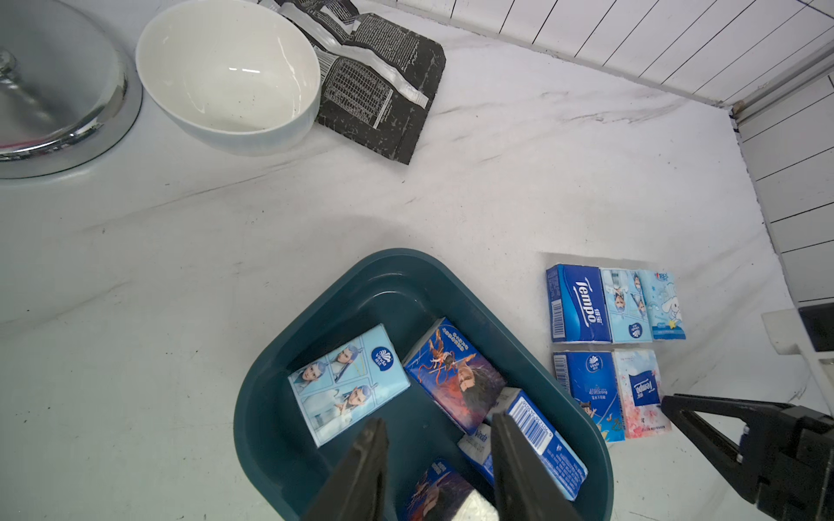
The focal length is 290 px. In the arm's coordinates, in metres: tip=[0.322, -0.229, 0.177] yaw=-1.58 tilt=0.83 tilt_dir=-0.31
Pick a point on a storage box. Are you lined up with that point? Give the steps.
Storage box: pixel (384, 293)
Going straight down, the gripper lands at: (376, 391)
Error right in the picture ≈ 0.006 m
Error up in the picture ≈ 0.073 m
Picture right, in the arm's axes = (cos(yaw), sin(yaw)) = (cos(-1.58), sin(-1.58)) = (-0.009, -1.000)
Picture up, in the arm's axes = (-sin(yaw), cos(yaw)) = (1.000, -0.009)
Move = error right * picture right + error up * picture up = 0.006 * (-0.009, -1.000) + 0.073 * (1.000, -0.009) = (0.073, -0.007) m
Target = tip + move = (0.322, -0.229) + (0.073, -0.007) = (0.395, -0.236) m
Length of the move = sqrt(0.073^2 + (-0.007)^2) = 0.073 m
Lined up (within 0.02 m)? 0.073 >= 0.02, so no
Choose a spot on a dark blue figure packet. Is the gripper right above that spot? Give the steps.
Dark blue figure packet: pixel (451, 374)
Going straight down, the gripper lands at: (376, 391)
Error right in the picture ≈ 0.056 m
Error up in the picture ≈ 0.011 m
Picture right, in the arm's axes = (cos(yaw), sin(yaw)) = (cos(-1.58), sin(-1.58)) = (-0.009, -1.000)
Picture up, in the arm's axes = (-sin(yaw), cos(yaw)) = (1.000, -0.009)
Move = error right * picture right + error up * picture up = 0.056 * (-0.009, -1.000) + 0.011 * (1.000, -0.009) = (0.010, -0.056) m
Target = tip + move = (0.322, -0.229) + (0.010, -0.056) = (0.332, -0.285) m
Length of the move = sqrt(0.010^2 + (-0.056)^2) = 0.057 m
Lined up (within 0.02 m)? 0.057 >= 0.02, so no
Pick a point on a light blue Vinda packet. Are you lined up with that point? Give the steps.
Light blue Vinda packet: pixel (347, 383)
Going straight down, the gripper lands at: (376, 391)
Error right in the picture ≈ -0.021 m
Error up in the picture ≈ 0.006 m
Picture right, in the arm's axes = (cos(yaw), sin(yaw)) = (cos(-1.58), sin(-1.58)) = (-0.009, -1.000)
Picture up, in the arm's axes = (-sin(yaw), cos(yaw)) = (1.000, -0.009)
Move = error right * picture right + error up * picture up = -0.021 * (-0.009, -1.000) + 0.006 * (1.000, -0.009) = (0.006, 0.021) m
Target = tip + move = (0.322, -0.229) + (0.006, 0.021) = (0.328, -0.208) m
Length of the move = sqrt(0.006^2 + 0.021^2) = 0.022 m
Lined up (within 0.02 m)? 0.022 >= 0.02, so no
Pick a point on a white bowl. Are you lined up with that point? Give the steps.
White bowl: pixel (225, 71)
Going straight down, the gripper lands at: (376, 391)
Error right in the picture ≈ -0.142 m
Error up in the picture ≈ 0.244 m
Picture right, in the arm's axes = (cos(yaw), sin(yaw)) = (cos(-1.58), sin(-1.58)) = (-0.009, -1.000)
Picture up, in the arm's axes = (-sin(yaw), cos(yaw)) = (1.000, -0.009)
Move = error right * picture right + error up * picture up = -0.142 * (-0.009, -1.000) + 0.244 * (1.000, -0.009) = (0.245, 0.140) m
Target = tip + move = (0.322, -0.229) + (0.245, 0.140) = (0.567, -0.089) m
Length of the move = sqrt(0.245^2 + 0.140^2) = 0.282 m
Lined up (within 0.02 m)? 0.282 >= 0.02, so no
